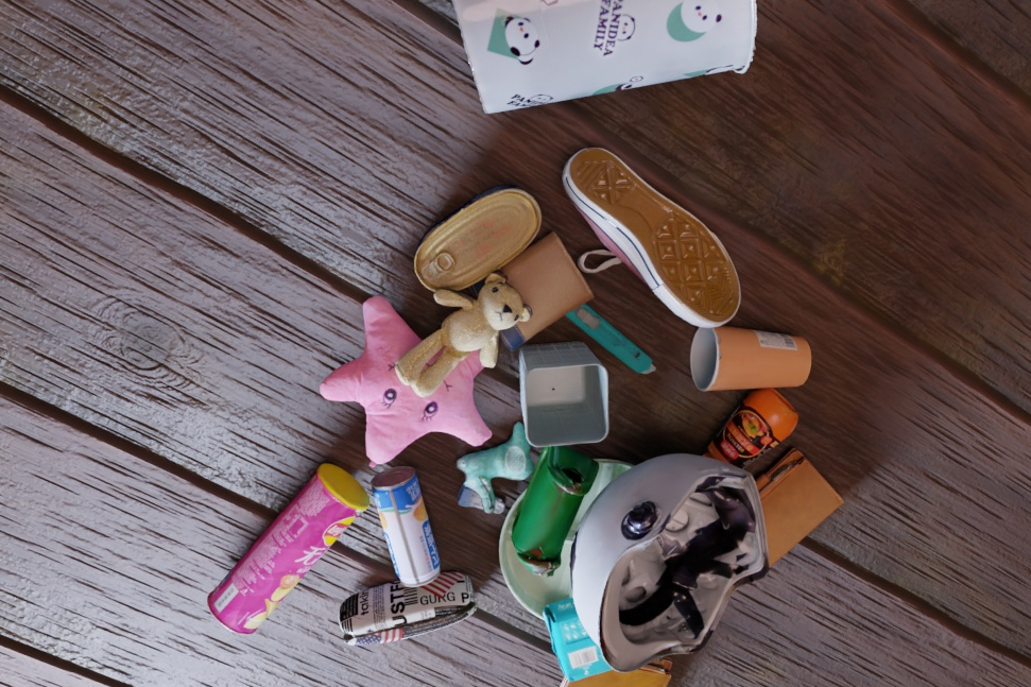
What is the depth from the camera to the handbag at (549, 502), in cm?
109.2
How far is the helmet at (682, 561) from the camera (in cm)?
109.3
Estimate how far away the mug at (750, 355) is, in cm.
112.5
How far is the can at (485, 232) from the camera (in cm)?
104.2
